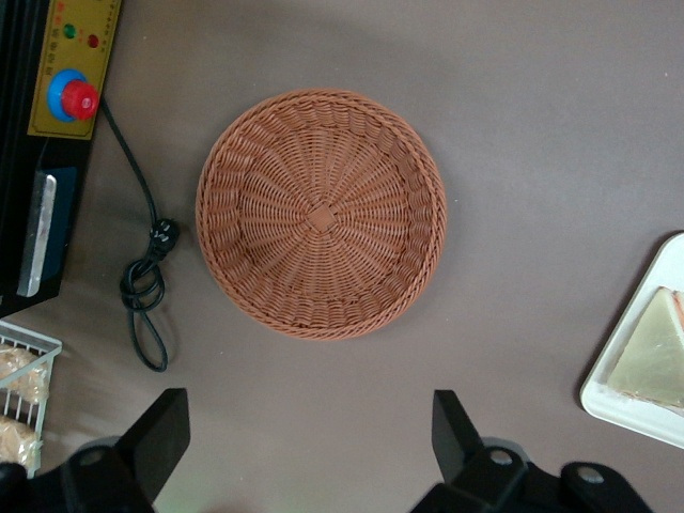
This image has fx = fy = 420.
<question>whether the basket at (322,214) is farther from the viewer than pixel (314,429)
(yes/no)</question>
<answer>No</answer>
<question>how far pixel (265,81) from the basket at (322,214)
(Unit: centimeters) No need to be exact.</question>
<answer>Roughly 17 centimeters</answer>
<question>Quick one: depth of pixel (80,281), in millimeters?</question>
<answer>Roughly 590 millimeters</answer>
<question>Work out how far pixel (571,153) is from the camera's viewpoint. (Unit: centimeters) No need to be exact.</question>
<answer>Roughly 49 centimeters</answer>
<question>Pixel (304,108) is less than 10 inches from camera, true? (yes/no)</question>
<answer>No</answer>
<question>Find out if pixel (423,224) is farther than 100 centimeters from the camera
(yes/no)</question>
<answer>No</answer>
